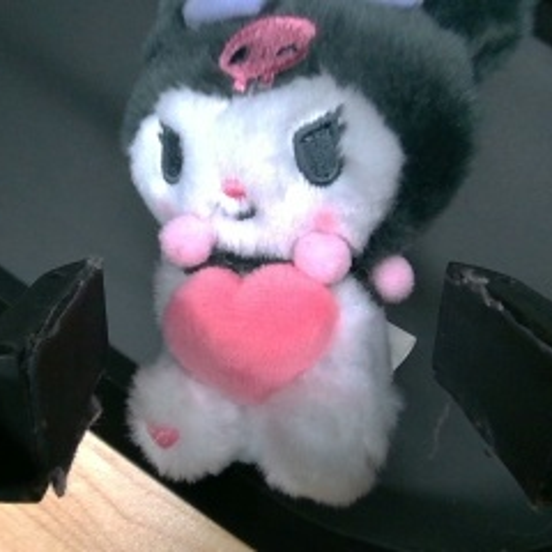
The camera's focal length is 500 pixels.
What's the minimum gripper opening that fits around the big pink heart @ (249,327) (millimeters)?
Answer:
27 millimeters
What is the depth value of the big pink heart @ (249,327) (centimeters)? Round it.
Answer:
9 centimeters
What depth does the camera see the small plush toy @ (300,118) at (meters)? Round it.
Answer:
0.09 meters
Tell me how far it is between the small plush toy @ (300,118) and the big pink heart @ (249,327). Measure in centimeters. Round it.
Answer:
4 centimeters
